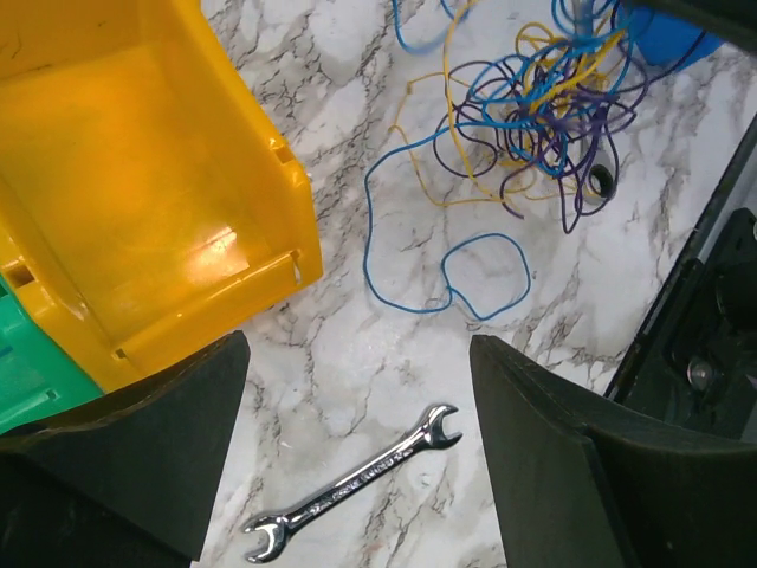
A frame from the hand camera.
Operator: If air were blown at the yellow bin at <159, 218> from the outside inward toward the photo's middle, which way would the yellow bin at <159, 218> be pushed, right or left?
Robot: Right.
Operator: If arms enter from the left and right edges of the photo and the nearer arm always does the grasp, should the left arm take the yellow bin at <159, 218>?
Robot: Yes.
